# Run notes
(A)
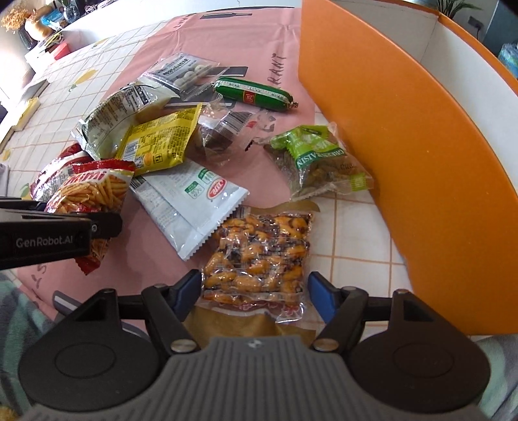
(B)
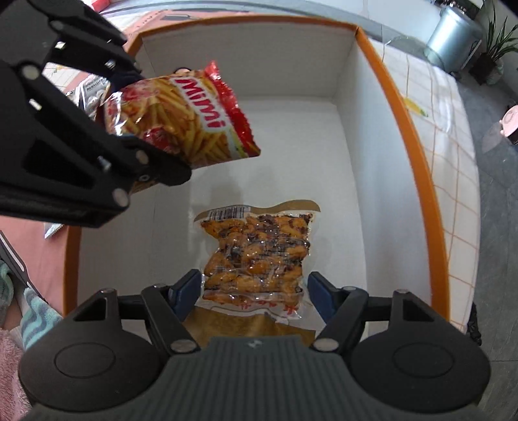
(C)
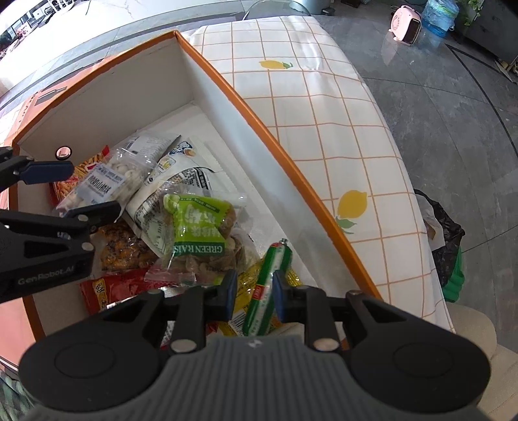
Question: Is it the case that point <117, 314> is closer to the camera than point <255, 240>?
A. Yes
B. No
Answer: A

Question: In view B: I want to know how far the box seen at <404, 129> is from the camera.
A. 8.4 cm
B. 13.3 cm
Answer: B

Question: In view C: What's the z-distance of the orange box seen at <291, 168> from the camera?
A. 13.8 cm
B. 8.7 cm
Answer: A

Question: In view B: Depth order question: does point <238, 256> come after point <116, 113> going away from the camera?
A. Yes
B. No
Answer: A

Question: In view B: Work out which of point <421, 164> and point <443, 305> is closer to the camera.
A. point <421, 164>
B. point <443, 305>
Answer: B

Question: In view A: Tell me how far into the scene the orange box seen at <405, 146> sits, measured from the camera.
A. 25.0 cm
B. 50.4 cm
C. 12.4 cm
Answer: C

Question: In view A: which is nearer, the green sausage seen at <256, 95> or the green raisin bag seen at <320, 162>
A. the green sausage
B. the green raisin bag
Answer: B

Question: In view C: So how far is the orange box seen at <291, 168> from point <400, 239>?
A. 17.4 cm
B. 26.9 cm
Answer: A

